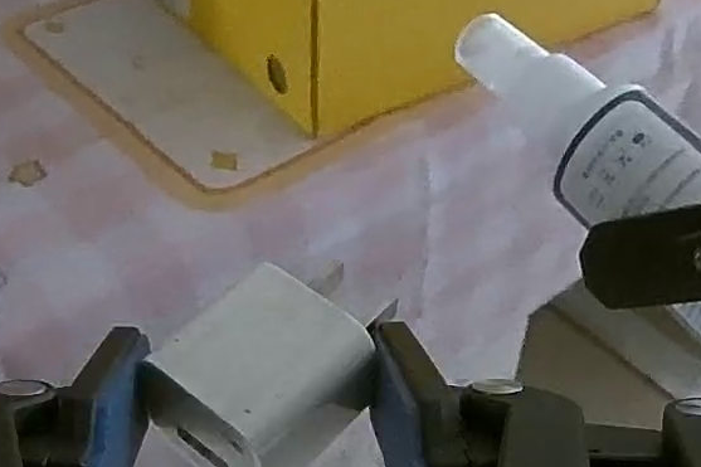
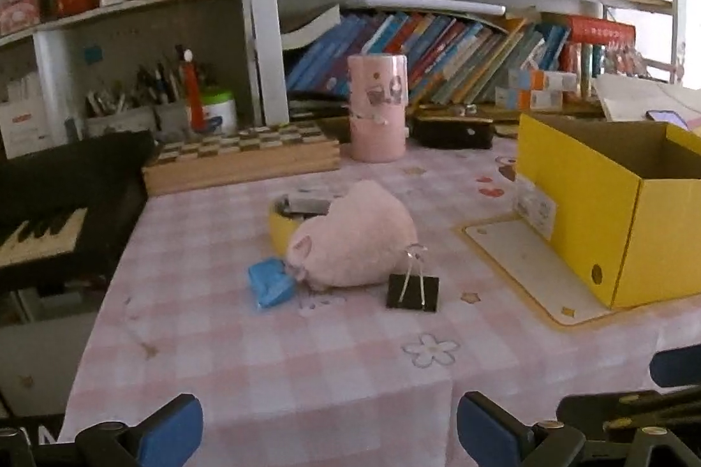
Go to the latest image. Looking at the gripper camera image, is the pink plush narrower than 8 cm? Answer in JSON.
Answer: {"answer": false}
